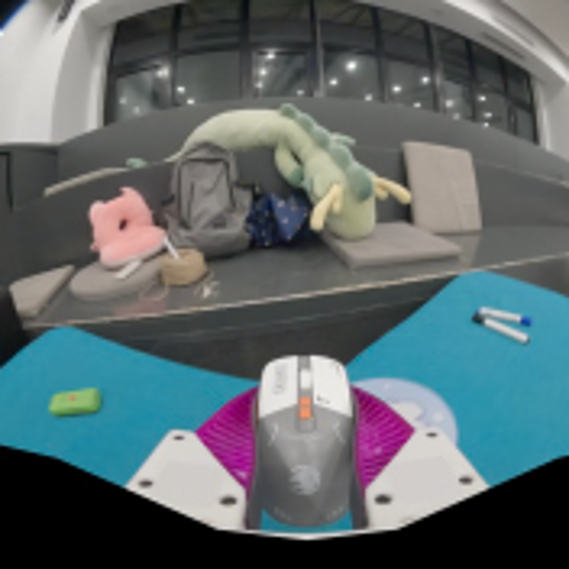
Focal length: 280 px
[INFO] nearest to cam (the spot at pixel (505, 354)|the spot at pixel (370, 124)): The spot at pixel (505, 354).
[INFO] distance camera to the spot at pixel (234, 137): 43.2in.
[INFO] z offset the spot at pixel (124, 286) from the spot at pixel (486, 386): 17.4in.
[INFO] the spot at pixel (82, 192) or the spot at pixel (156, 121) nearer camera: The spot at pixel (82, 192).
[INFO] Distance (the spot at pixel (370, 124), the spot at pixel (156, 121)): 55.1in.
